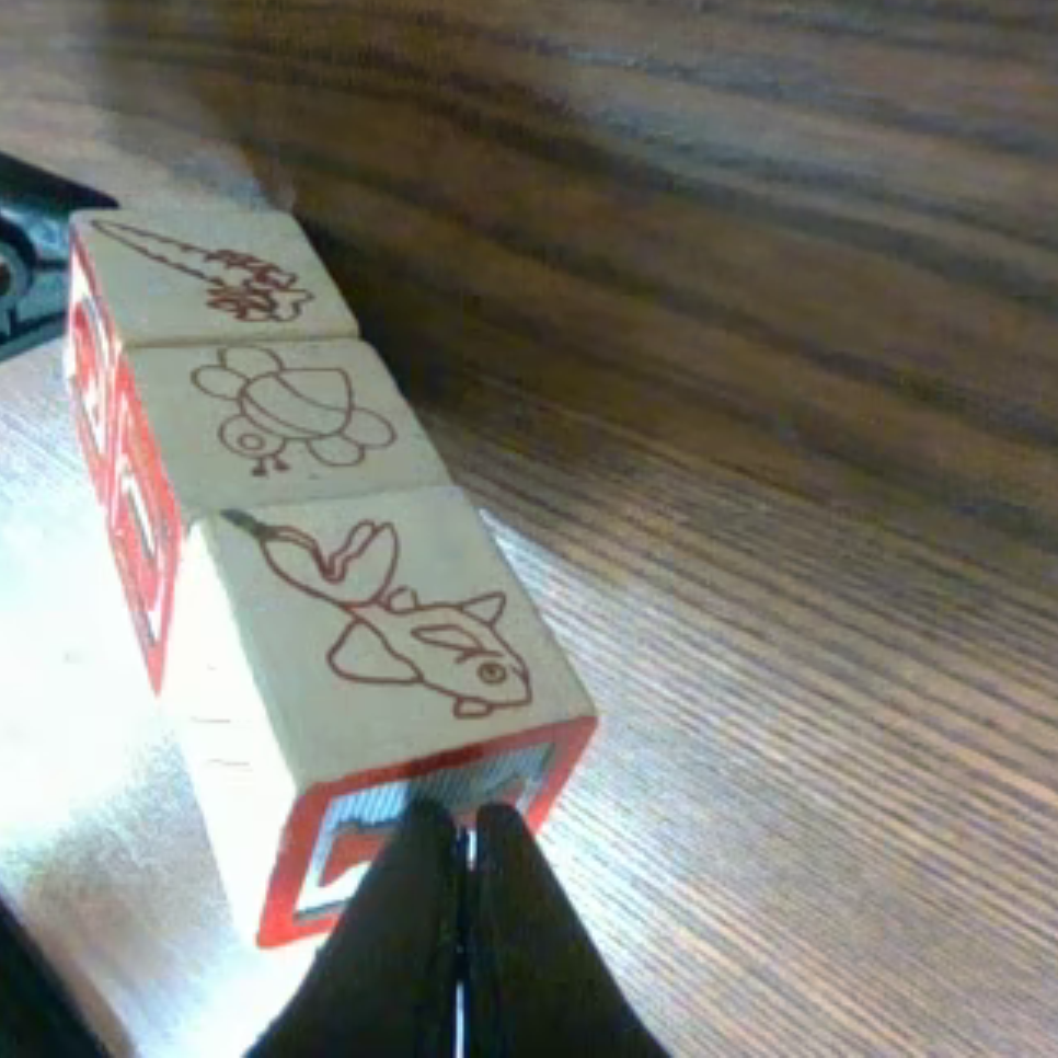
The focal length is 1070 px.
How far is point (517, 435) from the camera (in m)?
0.133
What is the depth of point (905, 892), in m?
0.111
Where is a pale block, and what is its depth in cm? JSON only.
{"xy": [372, 685], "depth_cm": 9.2}
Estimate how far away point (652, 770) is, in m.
0.133
